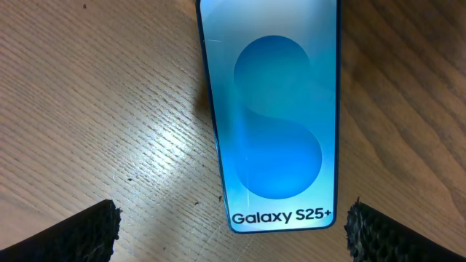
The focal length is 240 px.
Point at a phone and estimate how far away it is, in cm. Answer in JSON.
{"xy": [271, 38], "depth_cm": 12.8}
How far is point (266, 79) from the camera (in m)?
0.135
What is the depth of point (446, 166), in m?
0.157
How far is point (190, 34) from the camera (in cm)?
13.7
